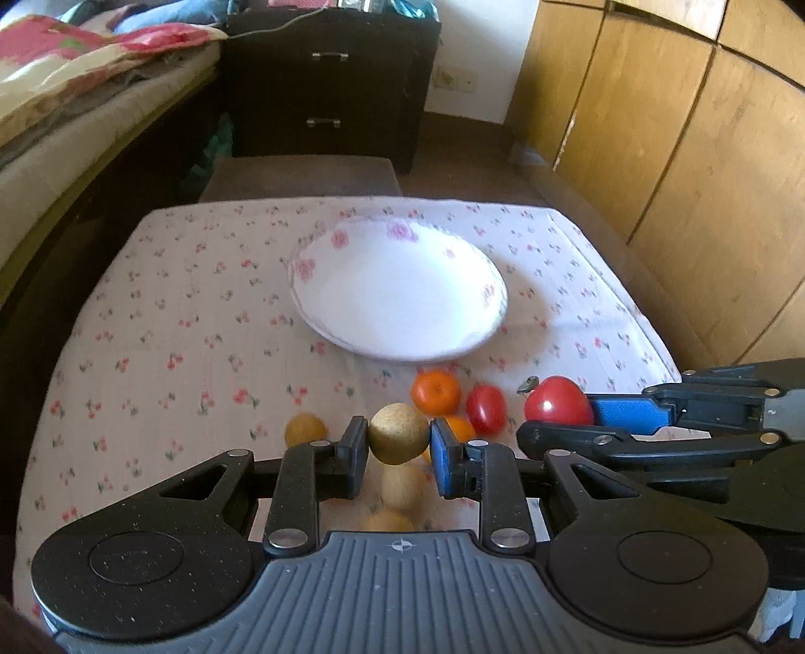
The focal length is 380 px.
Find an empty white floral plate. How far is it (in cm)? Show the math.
Location: (402, 287)
Endpoints: (288, 276), (507, 302)
Size in the image = √((507 − 288)² + (302 − 276)²) = 221 px
True size ≈ 18.0 cm
Depth = focal length × true size / size in the image = 380 × 18.0 / 221 = 31.0 cm
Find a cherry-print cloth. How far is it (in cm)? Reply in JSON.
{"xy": [176, 312], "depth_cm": 28.3}
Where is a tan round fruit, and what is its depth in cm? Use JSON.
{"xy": [398, 433], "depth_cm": 14.5}
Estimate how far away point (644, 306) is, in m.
0.78
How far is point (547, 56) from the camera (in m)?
0.95
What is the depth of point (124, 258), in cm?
31.8
